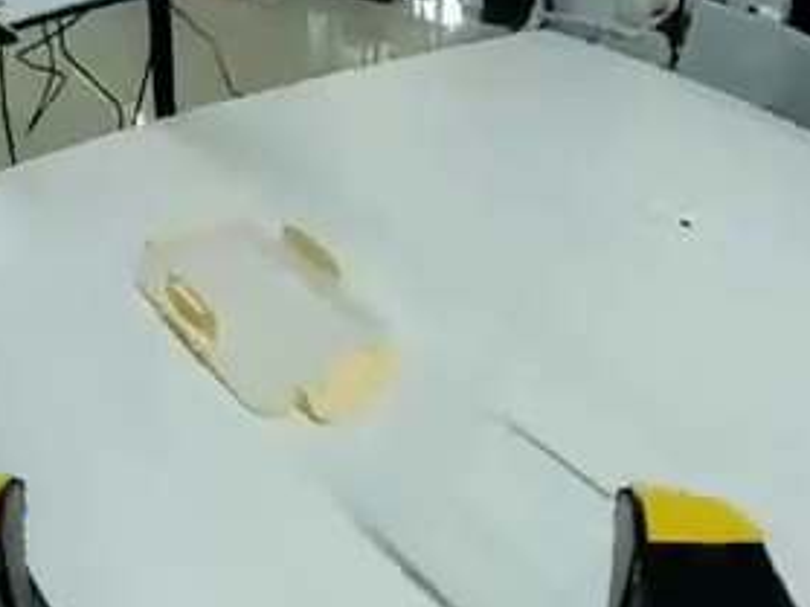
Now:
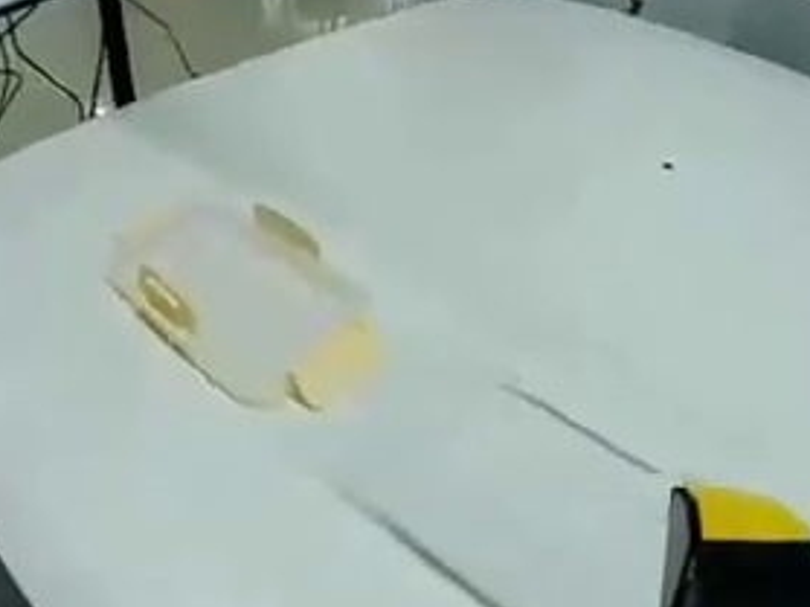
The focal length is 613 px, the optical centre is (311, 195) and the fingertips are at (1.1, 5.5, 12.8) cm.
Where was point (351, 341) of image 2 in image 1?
[364, 362]
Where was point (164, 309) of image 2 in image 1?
[188, 315]
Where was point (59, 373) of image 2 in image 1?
[83, 367]
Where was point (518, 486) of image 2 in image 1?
[506, 515]
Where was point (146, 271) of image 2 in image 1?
[173, 278]
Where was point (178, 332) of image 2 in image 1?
[200, 339]
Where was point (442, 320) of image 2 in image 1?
[452, 351]
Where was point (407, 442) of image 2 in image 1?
[407, 464]
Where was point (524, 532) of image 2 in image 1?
[506, 560]
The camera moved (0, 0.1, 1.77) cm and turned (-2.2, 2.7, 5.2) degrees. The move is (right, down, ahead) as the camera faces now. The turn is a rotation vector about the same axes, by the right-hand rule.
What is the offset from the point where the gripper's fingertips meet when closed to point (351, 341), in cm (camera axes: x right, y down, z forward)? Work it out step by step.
Same point in image 1: (364, 362)
Lens distortion: small
With the camera's turn undone = (364, 362) rotated by (2.2, -2.7, -5.2) degrees = (348, 332)
Shift in y = 332 - 341 = -9 px, too small to triangulate
Depth by eye: about 34.9 cm
Right of the camera: about 2.3 cm
Down from the camera: about 8.5 cm
Offset = (right, down, depth) - fingertips = (2.3, 8.5, 34.9) - (1.1, 5.5, 12.8) = (1.2, 3.0, 22.1) cm
Would the fingertips close on that exact spot? no
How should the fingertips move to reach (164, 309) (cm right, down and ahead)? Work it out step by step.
Same point in image 1: (188, 315)
Lens distortion: small
With the camera's turn undone = (188, 315) rotated by (2.2, -2.7, -5.2) degrees = (169, 304)
Shift in x = 169 - 164 = 5 px, too small to triangulate
Depth by eye: about 35.1 cm
Right of the camera: about -8.7 cm
Down from the camera: about 6.7 cm
Offset = (right, down, depth) - fingertips = (-8.7, 6.7, 35.1) - (1.1, 5.5, 12.8) = (-9.8, 1.2, 22.3) cm
Would the fingertips close on that exact spot? no
